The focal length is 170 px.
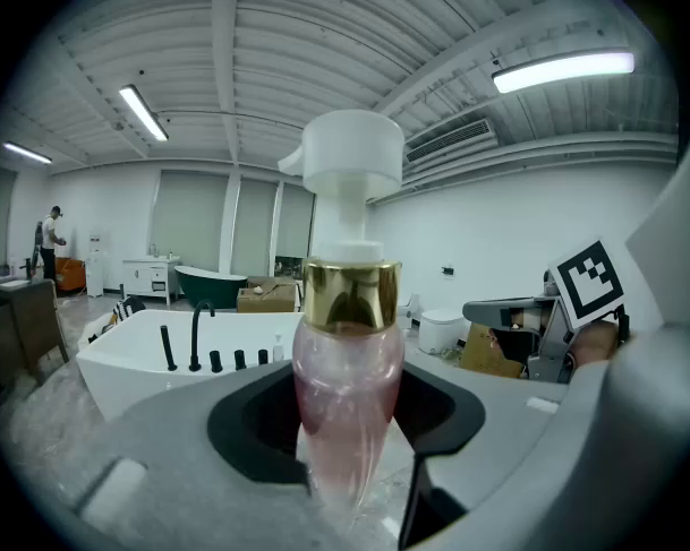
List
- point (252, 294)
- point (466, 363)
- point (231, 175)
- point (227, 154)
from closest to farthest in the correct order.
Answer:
1. point (466, 363)
2. point (252, 294)
3. point (227, 154)
4. point (231, 175)

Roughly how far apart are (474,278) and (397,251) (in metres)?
1.732

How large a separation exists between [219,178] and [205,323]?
325.6 cm

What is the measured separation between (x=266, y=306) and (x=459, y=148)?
328.3 cm

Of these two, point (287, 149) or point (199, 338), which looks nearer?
point (199, 338)

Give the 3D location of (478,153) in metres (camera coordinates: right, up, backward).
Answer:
(1.680, 1.543, -1.546)

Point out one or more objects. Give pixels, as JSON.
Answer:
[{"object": "clear pink pump bottle", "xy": [346, 373]}]

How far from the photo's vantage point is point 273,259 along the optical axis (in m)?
3.491

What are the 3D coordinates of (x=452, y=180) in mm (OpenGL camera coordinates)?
(1766, 1567, -2331)

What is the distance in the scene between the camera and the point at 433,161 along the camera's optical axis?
6.911ft

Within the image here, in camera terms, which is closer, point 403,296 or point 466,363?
point 466,363

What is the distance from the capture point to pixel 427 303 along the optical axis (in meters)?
2.833

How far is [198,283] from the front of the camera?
2.271m

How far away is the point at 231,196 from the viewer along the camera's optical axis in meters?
2.877

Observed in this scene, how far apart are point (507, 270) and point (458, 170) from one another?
1.555 m

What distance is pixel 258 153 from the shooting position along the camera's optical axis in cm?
267.5

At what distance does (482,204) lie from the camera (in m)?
1.987

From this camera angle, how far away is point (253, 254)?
132.37 inches
